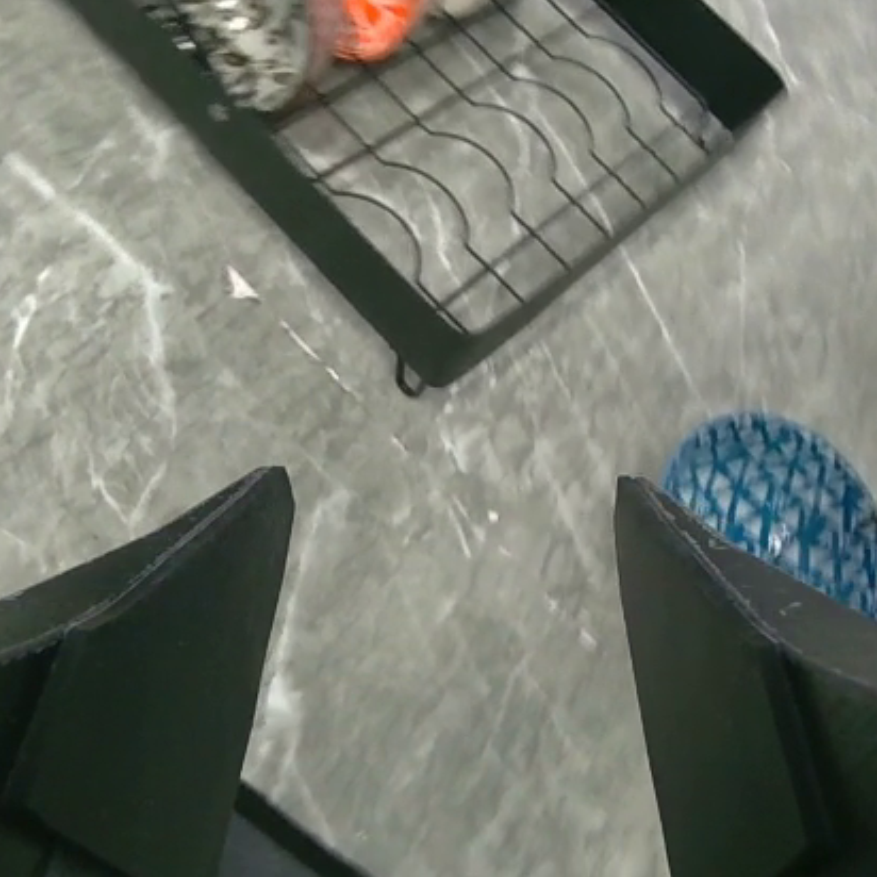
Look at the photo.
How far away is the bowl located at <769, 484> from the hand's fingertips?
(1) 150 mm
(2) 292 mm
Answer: (2)
